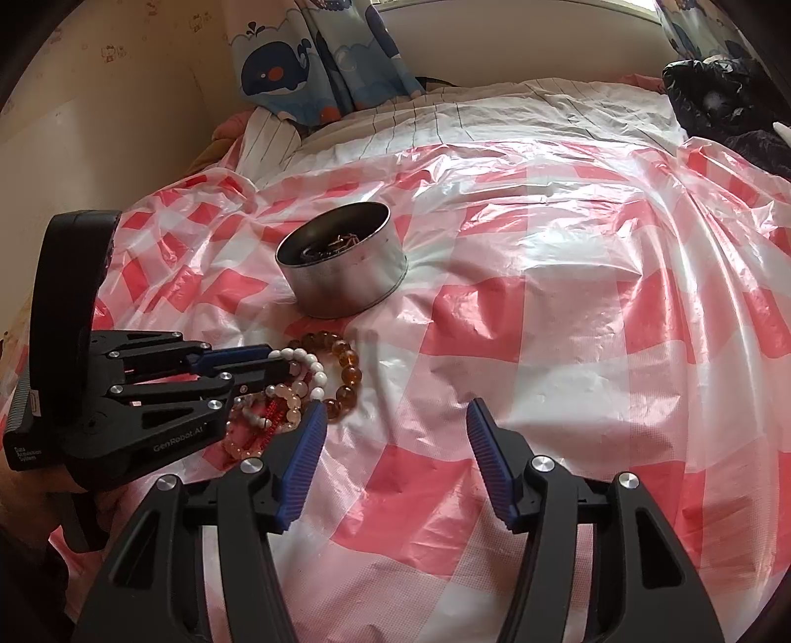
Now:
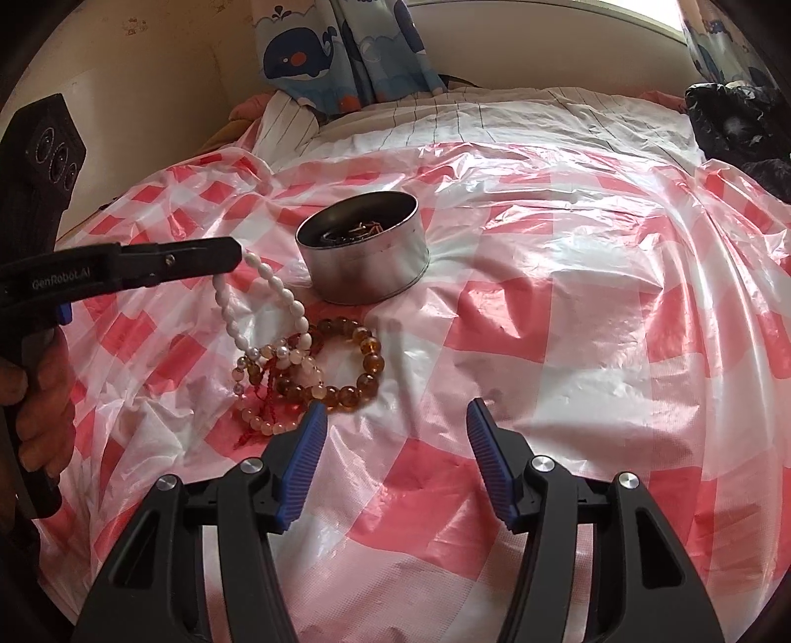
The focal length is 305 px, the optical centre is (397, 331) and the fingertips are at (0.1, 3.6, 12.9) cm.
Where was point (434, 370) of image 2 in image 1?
[410, 377]
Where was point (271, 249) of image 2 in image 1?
[256, 268]
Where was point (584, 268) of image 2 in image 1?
[558, 263]
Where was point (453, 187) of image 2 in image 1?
[429, 191]
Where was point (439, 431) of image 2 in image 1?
[417, 437]
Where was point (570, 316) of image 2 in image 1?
[545, 313]
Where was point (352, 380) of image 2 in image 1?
[332, 392]
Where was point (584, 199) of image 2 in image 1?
[560, 190]
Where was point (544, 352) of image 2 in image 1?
[518, 351]
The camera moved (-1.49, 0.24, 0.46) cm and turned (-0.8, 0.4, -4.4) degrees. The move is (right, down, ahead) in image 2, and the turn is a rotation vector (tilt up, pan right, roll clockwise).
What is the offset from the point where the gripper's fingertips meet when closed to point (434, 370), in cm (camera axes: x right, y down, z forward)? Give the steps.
In image 1: (410, 377)
Lens distortion: small
Without the rotation = (410, 377) rotated by (0.8, -0.4, 4.4) degrees = (404, 373)
Shift in x = 404 - 434 = -30 px
Pixels from centre = 404 - 397 = 7 px
Depth = (focal length * move right - pixels from centre * move ahead) / shift = (305 * (-1.49) - 7 * 0.46) / (-30) = (-454.45 - 3.22) / (-30) = -457.67 / (-30) = 15.3 cm
Right of the camera = (x - centre x) * depth / focal length = (434 - 397) * 15.3 / 305 = 1.9 cm
Down from the camera = (y - centre y) * depth / focal length = (370 - 331) * 15.3 / 305 = 2.0 cm
From the fingertips = (right, down, depth) - fingertips = (1.9, 2.0, 15.3) - (0.1, 3.6, 12.9) = (1.8, -1.6, 2.4) cm
Between the fingers? no
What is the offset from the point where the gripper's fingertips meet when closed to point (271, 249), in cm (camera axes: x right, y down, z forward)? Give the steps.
In image 1: (256, 268)
Lens distortion: too large to triangulate
Depth ≈ 27.5 cm
Right of the camera ≈ -12.5 cm
Down from the camera ≈ -8.2 cm
From the fingertips = (right, down, depth) - fingertips = (-12.5, -8.2, 27.5) - (0.1, 3.6, 12.9) = (-12.6, -11.8, 14.6) cm
Between the fingers? no
